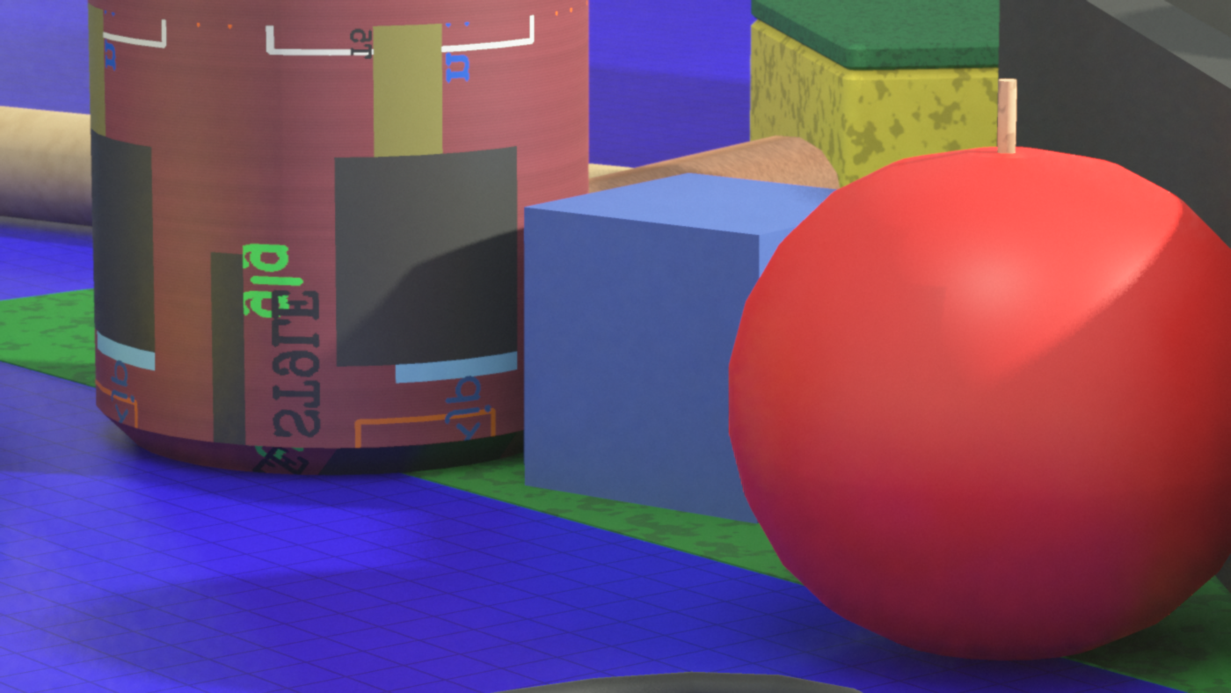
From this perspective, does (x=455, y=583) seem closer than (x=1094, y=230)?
No

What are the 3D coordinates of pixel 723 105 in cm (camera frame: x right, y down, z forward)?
(3.0, -6.6, 119.0)

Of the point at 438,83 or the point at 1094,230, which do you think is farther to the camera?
the point at 438,83

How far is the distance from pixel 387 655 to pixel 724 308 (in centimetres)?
10.4

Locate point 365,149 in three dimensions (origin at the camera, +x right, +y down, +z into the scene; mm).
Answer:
(-41, -32, 716)

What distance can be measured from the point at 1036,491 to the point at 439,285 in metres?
0.171

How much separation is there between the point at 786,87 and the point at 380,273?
1.139 feet

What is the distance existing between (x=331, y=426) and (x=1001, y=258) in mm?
174

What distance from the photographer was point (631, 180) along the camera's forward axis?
2.898ft

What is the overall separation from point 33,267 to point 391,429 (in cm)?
22.8

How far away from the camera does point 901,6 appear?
3.496 ft

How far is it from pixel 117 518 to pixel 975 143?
346 mm

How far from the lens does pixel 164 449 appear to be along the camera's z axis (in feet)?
2.432

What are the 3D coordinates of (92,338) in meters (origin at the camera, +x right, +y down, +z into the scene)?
(-0.103, -0.002, 0.853)

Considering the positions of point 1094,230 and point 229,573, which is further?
point 229,573

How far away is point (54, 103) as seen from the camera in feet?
3.914

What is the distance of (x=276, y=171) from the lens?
2.351ft

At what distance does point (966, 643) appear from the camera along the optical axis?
59.8 cm

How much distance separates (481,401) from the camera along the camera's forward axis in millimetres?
732

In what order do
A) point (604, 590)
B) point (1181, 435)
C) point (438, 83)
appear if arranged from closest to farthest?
1. point (1181, 435)
2. point (604, 590)
3. point (438, 83)

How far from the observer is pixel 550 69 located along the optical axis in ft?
2.407

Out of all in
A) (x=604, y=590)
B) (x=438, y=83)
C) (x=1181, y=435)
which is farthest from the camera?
(x=438, y=83)

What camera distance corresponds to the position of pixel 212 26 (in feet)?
2.347
